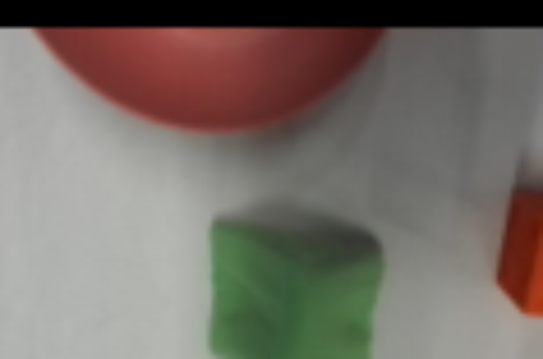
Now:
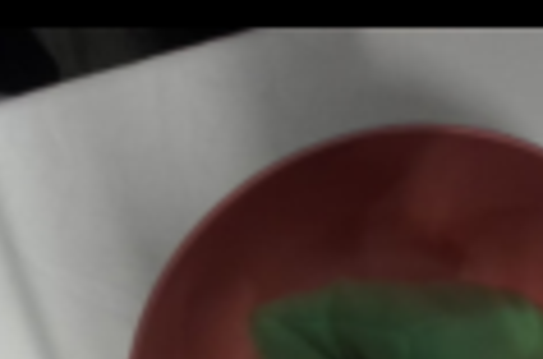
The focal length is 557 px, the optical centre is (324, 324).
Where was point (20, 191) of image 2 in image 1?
out of view
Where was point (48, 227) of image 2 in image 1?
out of view
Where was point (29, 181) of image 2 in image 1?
out of view
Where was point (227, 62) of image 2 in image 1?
out of view
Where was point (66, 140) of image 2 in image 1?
out of view
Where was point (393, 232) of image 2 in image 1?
out of view
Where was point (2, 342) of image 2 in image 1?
out of view
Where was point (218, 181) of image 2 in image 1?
out of view
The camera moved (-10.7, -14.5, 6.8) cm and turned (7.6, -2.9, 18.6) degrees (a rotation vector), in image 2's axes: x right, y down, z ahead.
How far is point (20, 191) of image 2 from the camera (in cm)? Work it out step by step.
Same point in image 1: out of view, so can't triangulate
Depth by eye ≈ 20.7 cm
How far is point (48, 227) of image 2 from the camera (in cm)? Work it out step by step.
Same point in image 1: out of view, so can't triangulate
Depth by eye ≈ 21.0 cm
